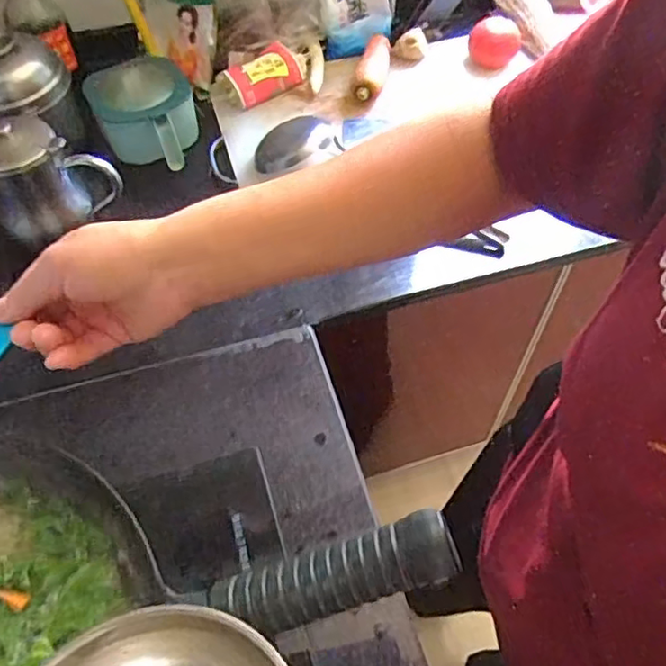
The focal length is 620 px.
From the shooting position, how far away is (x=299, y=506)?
57.2 centimetres

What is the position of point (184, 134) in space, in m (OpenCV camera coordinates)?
(-0.198, -0.266, 0.826)

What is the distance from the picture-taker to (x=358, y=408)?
3.834 feet

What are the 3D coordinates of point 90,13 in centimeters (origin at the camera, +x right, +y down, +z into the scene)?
(-35.4, -46.6, 90.1)

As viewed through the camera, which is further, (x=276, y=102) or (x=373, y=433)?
(x=373, y=433)

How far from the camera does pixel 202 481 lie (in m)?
0.577

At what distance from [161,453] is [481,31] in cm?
75.6

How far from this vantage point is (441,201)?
0.362 metres

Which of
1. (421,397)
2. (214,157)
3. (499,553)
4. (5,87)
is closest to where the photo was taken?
(499,553)

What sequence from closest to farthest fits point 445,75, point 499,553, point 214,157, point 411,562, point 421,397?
1. point 411,562
2. point 499,553
3. point 214,157
4. point 445,75
5. point 421,397

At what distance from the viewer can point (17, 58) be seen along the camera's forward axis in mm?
737

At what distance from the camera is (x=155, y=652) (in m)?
0.273

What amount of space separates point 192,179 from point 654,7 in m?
0.672

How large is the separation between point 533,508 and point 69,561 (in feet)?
1.010

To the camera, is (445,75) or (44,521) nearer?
(44,521)

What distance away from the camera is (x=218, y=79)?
0.860 m

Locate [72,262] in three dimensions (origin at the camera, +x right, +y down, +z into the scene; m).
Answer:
(-0.141, -0.038, 0.338)

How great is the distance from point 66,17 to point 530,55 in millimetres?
676

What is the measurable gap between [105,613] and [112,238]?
0.793 feet

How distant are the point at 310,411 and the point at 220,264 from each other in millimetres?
300

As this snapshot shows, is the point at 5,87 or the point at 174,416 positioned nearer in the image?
the point at 174,416

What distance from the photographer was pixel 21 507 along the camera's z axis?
445mm

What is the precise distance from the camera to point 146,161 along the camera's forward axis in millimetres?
848
